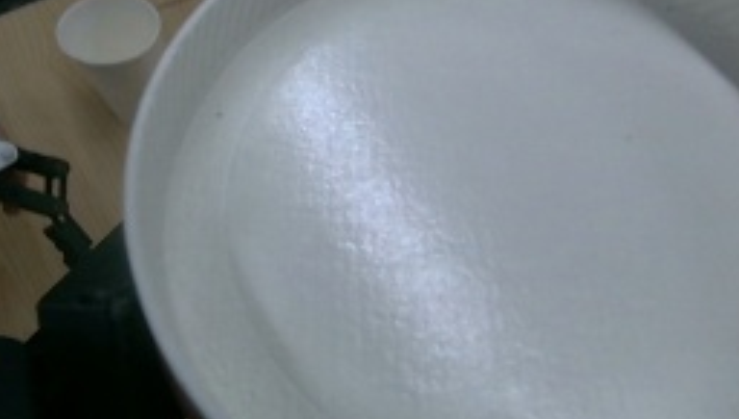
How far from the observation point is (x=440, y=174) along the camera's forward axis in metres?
0.090

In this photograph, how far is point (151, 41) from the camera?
46.1cm

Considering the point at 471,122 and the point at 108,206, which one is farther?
the point at 108,206

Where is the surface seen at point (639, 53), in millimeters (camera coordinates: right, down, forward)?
(45, -26, 102)

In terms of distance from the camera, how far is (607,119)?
0.310 ft

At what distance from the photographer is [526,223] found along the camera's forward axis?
3.43 inches

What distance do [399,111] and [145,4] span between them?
0.435 meters

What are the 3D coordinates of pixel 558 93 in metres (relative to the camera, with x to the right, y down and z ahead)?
(0.030, -0.018, 0.097)

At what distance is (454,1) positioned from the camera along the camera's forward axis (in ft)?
0.353

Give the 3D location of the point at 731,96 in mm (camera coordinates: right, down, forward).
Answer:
(57, -18, 96)

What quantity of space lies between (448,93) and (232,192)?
0.118ft

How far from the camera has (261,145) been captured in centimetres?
9.1

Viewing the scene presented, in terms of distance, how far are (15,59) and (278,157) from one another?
58.3 centimetres

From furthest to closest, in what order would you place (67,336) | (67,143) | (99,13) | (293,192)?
(67,143) → (99,13) → (293,192) → (67,336)

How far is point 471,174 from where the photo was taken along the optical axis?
0.090 m

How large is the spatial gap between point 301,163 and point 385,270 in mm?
20

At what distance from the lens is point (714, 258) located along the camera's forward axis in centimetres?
8.4

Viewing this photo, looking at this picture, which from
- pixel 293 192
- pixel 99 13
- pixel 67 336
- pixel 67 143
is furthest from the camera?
pixel 67 143

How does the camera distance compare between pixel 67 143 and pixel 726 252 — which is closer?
pixel 726 252

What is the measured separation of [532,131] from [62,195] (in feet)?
1.097

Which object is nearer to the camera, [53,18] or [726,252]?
[726,252]

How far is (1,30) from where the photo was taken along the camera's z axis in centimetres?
58.8

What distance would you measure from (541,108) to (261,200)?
4.5cm
